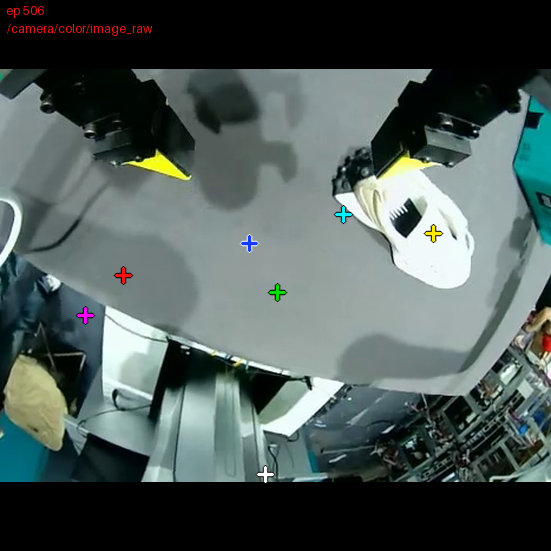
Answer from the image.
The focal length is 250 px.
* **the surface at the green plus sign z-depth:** 372 mm.
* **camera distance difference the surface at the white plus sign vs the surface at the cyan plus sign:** 205 mm.
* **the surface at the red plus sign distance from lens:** 329 mm.
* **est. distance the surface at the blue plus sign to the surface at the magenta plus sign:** 1542 mm.
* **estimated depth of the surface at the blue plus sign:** 333 mm.
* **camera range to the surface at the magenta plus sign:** 1261 mm.
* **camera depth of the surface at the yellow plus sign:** 261 mm.
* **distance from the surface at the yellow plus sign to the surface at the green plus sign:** 234 mm.
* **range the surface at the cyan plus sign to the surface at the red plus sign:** 335 mm.
